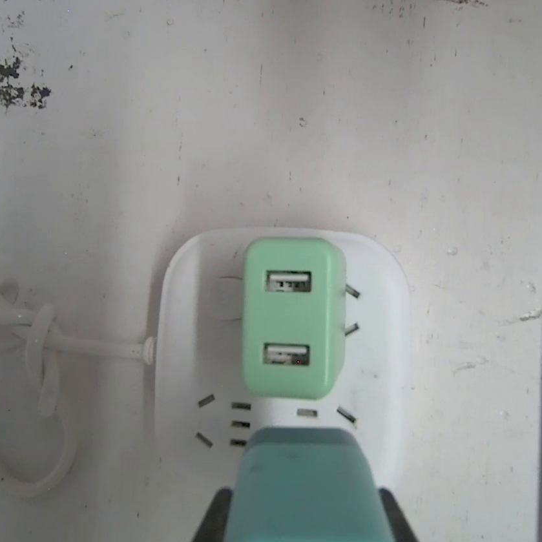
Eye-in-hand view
> Rotate this image 180 degrees: would the square white socket block near (208, 415) then appear higher than the green plug?
yes
> A lid slides in horizontally and hides the square white socket block near (208, 415) only after hiding the green plug. From which side of the image does it enter: right or left?
right
> Suppose the robot picks up the green plug, then the square white socket block near (208, 415). Which way does its hand move between the picks, left or right?
left
> If a loop walks image rows from top to bottom, which of the green plug or the square white socket block near (208, 415) does it hit first?
the green plug
